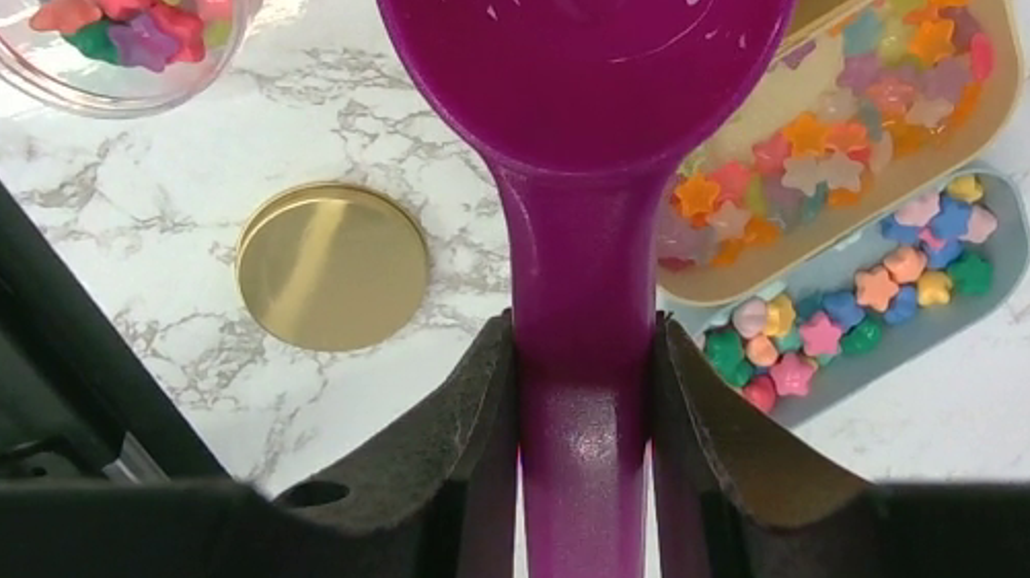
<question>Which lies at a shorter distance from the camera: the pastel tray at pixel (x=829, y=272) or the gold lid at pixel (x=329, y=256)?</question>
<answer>The gold lid.</answer>
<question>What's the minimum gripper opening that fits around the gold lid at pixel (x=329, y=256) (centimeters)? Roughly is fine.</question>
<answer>Just about 8 cm.</answer>
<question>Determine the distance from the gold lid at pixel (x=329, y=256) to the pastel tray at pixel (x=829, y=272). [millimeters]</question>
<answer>About 256 mm, straight-line.</answer>
